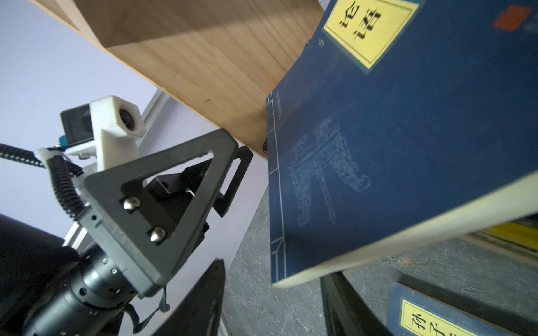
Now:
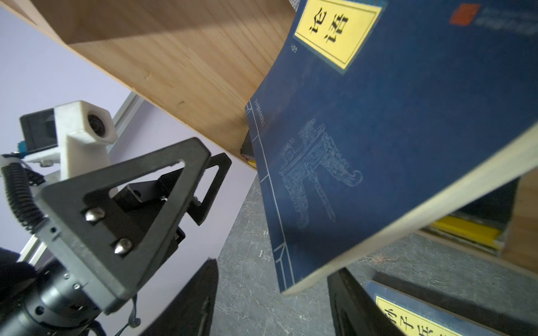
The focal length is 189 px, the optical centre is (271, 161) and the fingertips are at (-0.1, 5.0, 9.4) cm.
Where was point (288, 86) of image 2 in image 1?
[309, 81]
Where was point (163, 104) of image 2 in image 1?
[190, 103]
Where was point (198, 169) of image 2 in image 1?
[227, 160]
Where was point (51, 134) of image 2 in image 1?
[87, 128]
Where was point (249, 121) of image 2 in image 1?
[267, 114]
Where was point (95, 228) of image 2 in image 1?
[132, 216]
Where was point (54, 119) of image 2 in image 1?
[90, 114]
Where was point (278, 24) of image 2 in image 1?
[301, 17]
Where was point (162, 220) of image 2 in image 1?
[193, 210]
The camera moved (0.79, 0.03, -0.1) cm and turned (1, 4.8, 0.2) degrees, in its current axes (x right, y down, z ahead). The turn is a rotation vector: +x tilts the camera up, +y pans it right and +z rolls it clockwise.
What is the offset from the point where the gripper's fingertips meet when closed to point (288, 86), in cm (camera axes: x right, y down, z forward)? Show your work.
Same point in image 1: (309, 81)
Lens distortion: small
Without the rotation = (309, 81) rotated by (-1, -4.8, -0.2) degrees = (292, 86)
Parallax in x = 292 - 288 = 4 px, too small to triangulate
Depth ~ 15.5 cm
Right of the camera ~ 1.3 cm
Down from the camera ~ -5.8 cm
From the fingertips = (right, down, depth) - fingertips = (1.3, -5.8, 15.5) - (-0.1, 5.0, 9.4) = (1.4, -10.8, 6.1) cm
Would closing now pinch that exact spot? no
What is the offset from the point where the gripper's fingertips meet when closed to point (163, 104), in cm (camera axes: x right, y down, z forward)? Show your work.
Same point in image 1: (190, 103)
Lens distortion: small
Without the rotation = (190, 103) rotated by (-1, -4.8, -0.2) degrees = (171, 105)
Parallax in x = 171 - 163 = 8 px, too small to triangulate
Depth ~ 17.6 cm
Right of the camera ~ -10.1 cm
Down from the camera ~ -5.0 cm
From the fingertips = (right, down, depth) - fingertips = (-10.1, -5.0, 17.6) - (-0.1, 5.0, 9.4) = (-10.0, -10.0, 8.2) cm
Would closing now pinch that exact spot? no
